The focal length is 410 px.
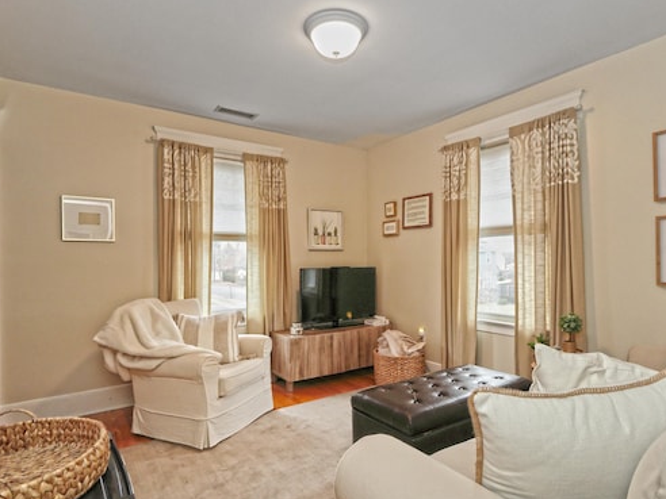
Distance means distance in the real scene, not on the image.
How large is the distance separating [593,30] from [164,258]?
142 inches

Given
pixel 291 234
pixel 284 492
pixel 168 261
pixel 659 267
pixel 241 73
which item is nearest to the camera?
pixel 284 492

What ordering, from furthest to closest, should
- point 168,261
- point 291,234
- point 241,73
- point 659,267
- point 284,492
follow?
point 291,234 → point 168,261 → point 241,73 → point 659,267 → point 284,492

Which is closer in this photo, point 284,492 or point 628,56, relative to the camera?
point 284,492

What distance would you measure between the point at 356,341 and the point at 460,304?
1.17m

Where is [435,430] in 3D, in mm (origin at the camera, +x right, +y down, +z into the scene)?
(550, 975, 2150)

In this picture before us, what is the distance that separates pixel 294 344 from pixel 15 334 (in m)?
2.20

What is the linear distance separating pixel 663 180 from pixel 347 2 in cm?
226

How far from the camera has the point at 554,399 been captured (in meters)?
0.90

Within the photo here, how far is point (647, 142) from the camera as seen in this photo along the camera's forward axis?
8.76 feet

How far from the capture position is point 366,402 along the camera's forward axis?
7.79ft

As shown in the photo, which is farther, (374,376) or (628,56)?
(374,376)

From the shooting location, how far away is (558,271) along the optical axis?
304cm

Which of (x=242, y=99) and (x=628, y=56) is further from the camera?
(x=242, y=99)

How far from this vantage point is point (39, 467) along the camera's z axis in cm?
94

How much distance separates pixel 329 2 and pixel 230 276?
270 cm

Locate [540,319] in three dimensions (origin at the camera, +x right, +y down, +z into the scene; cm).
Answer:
(164, 56, 315)

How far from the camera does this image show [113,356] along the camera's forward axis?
9.56 ft

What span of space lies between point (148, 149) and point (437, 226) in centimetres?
283

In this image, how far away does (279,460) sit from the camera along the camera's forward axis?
2.51m

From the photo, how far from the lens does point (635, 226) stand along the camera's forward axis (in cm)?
271

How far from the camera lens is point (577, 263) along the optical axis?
9.60ft

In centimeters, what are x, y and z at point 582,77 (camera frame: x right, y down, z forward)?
(186, -127, 303)
